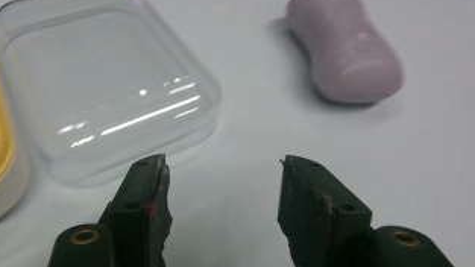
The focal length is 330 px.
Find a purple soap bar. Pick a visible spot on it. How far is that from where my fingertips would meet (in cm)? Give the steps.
Where the fingertips would meet: pixel (222, 193), depth ≈ 11.4 cm
Purple soap bar: pixel (355, 67), depth ≈ 17.6 cm
Forward = object depth - fingertip depth = 17.6 - 11.4 = 6.2 cm
Right of the fingertips ≈ 7.7 cm
Down from the fingertips ≈ -6.3 cm
Straight-line distance = sqrt(forward^2 + right^2 + down^2) = sqrt(6.2^2 + 7.7^2 + (-6.3)^2) = 11.7 cm
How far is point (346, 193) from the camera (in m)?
0.080
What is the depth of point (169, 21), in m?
0.231
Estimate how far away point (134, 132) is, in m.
0.176
